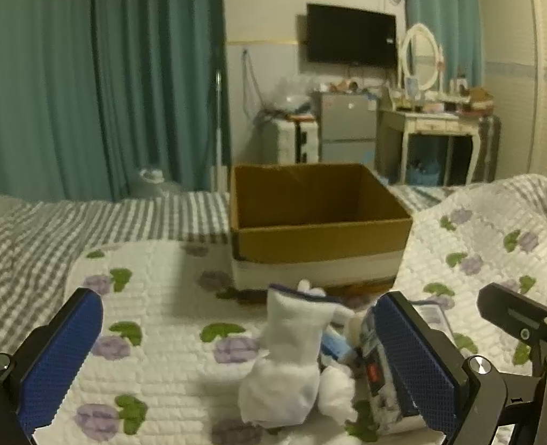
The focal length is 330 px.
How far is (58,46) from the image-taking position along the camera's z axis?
4.102 ft

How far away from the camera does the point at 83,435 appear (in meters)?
0.215

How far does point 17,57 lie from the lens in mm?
899

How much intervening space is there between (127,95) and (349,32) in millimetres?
1626

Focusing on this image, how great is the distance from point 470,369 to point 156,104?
2332 millimetres

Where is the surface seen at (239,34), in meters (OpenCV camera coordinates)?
(-0.206, -1.270, 1.985)

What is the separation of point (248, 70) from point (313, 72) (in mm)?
466

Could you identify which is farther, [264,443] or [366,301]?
[366,301]

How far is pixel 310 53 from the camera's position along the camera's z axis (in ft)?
6.780

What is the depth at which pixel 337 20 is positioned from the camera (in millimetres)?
1978

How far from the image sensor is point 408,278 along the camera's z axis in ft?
1.507

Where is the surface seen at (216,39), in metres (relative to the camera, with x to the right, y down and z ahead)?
(-0.371, -1.257, 2.018)

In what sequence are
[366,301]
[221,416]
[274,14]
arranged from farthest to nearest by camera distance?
[274,14]
[366,301]
[221,416]

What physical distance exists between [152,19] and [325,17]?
119.3 centimetres

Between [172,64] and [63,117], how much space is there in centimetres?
89.4

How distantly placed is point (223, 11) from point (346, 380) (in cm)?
230.2

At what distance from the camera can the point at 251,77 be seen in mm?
2108

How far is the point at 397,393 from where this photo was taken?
0.222m

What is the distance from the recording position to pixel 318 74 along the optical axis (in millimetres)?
2162

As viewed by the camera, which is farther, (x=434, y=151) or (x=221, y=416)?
(x=434, y=151)

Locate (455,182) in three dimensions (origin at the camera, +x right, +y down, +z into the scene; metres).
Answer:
(1.548, -0.306, 2.496)

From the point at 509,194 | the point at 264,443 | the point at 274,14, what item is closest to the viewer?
the point at 264,443

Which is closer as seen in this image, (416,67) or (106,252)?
(106,252)
